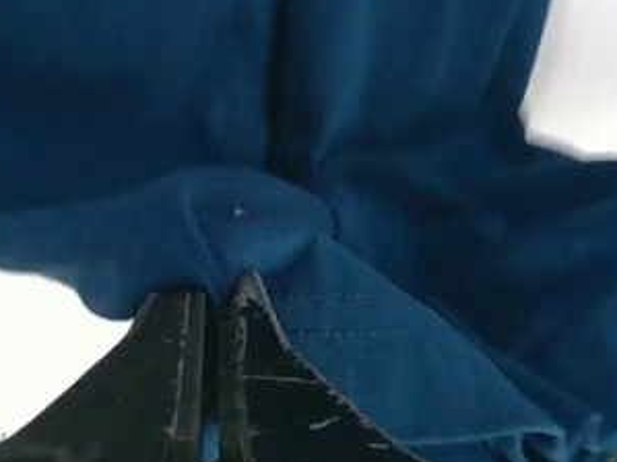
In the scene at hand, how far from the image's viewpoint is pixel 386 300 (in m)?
0.177

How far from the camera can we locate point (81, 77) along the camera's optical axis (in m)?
0.193

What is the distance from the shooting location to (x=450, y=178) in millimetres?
250

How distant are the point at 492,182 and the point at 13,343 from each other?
13.5 centimetres

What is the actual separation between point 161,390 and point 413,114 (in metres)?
0.178

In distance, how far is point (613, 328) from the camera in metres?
0.219

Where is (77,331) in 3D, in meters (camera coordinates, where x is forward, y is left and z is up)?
(0.231, 0.061, -0.026)

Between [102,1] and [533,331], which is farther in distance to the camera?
[533,331]

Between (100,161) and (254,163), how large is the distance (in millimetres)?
48

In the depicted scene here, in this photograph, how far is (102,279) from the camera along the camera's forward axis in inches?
6.09

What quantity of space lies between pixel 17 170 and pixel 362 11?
98mm

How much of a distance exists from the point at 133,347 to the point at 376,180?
0.475 feet

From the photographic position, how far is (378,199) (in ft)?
0.788

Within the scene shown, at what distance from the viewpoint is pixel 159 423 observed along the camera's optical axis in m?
0.084

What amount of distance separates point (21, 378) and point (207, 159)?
2.94 inches

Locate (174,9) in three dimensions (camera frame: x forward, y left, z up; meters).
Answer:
(0.201, 0.031, 0.051)

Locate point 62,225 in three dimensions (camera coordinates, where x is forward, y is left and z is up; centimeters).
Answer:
(16.7, 4.7, 0.1)

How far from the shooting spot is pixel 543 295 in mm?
224

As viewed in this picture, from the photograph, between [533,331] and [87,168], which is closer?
[87,168]

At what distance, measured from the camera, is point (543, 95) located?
12.47 inches
